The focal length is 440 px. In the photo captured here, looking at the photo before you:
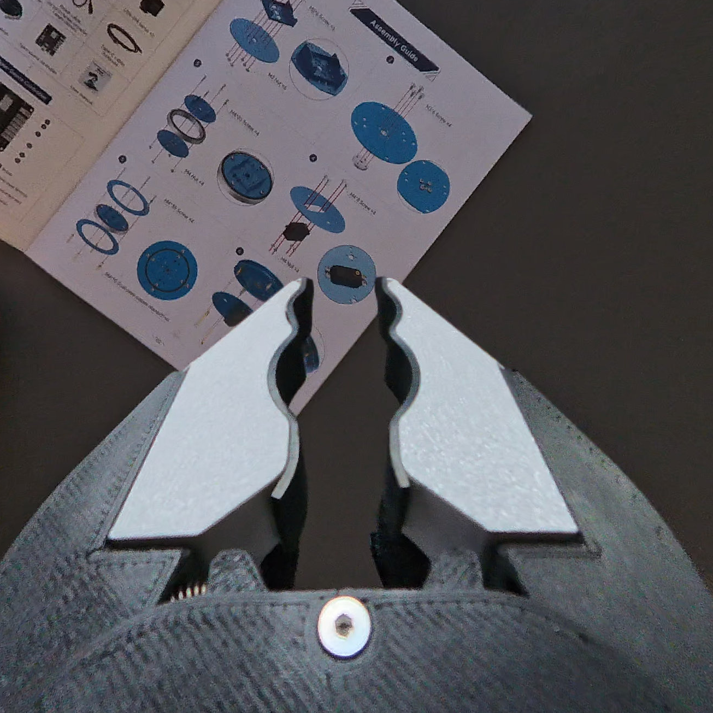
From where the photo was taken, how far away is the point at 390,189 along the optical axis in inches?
11.47

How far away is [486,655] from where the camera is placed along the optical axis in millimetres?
51

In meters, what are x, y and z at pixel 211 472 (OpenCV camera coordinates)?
(-0.024, 0.018, 0.074)

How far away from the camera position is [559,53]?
0.936 ft

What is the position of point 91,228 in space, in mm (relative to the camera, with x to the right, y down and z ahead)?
(-176, -87, 283)

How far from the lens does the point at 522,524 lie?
0.07 m

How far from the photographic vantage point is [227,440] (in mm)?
80

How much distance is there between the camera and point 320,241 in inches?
11.54

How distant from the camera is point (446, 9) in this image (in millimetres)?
278

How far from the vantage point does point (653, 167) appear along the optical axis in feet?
0.98

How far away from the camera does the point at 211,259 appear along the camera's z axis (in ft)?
0.95

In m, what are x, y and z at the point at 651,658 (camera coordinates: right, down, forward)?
(0.034, 0.034, 0.055)
